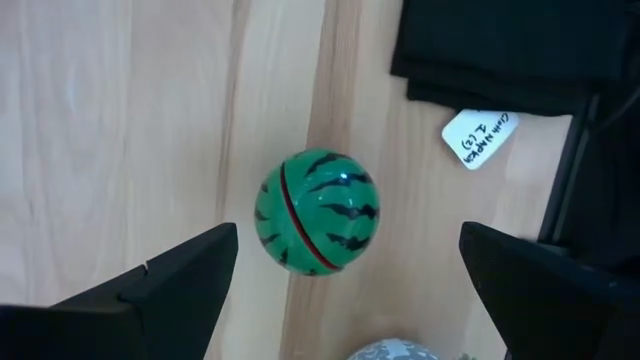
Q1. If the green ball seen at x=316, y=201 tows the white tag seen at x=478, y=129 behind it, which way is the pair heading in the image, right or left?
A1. left

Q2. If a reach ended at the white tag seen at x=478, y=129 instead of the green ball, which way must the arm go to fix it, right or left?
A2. left

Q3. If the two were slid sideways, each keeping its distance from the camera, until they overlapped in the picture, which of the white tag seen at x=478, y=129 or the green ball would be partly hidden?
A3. the white tag

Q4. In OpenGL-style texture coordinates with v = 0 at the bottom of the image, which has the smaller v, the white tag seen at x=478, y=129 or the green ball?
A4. the green ball

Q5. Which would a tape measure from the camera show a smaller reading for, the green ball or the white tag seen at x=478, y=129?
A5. the green ball

